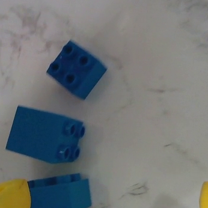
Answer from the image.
Relative to my gripper, is the blue brick @ (58, 196) on the left or the right?
[a] left
[b] right
[a] left
Determine the axial distance between the fingertips and the blue brick @ (58, 196).
[a] 37 millimetres
[b] 17 millimetres
[a] 37 millimetres
In the picture from the camera on the wrist, what's the up/down difference between the blue brick @ (58, 196) and the gripper's direction line?
[a] 41 millimetres down
[b] 41 millimetres up
[a] 41 millimetres down
